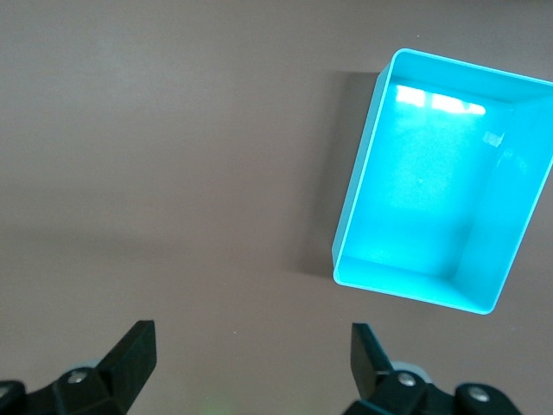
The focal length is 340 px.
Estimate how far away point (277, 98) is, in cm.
51.9
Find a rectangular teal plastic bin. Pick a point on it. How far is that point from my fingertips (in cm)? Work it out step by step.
Where the fingertips would meet: pixel (256, 330), depth ≈ 16.4 cm
Rectangular teal plastic bin: pixel (452, 168), depth ≈ 53.4 cm
Ahead = object depth - fingertip depth = 53.4 - 16.4 = 37.0 cm
Right of the fingertips ≈ 29.0 cm
Down from the fingertips ≈ -12.5 cm
Total distance = √(ahead² + right² + down²) = √(37.0² + 29.0² + (-12.5)²) = 48.6 cm
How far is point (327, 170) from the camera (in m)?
0.54
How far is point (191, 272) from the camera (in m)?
0.59
